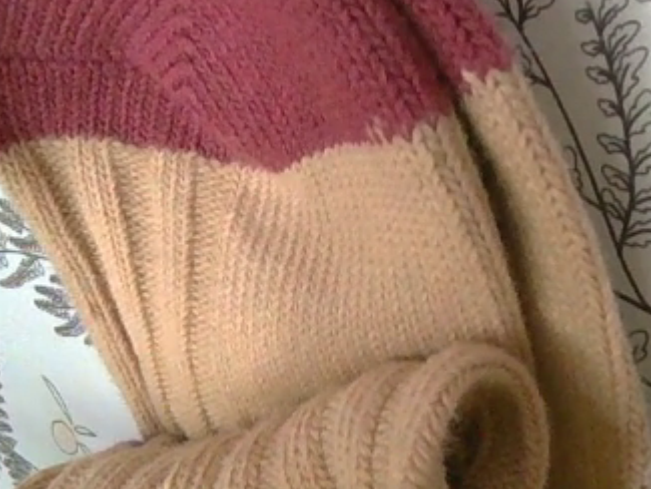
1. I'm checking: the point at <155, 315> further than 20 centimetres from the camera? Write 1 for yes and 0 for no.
0
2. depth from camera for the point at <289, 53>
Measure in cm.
7.6 centimetres.
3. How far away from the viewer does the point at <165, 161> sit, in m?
0.103 metres.
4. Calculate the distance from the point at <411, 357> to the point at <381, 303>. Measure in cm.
0.7 centimetres.
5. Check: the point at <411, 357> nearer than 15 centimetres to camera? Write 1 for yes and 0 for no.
1
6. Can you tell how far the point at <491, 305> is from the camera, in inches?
3.0 inches.
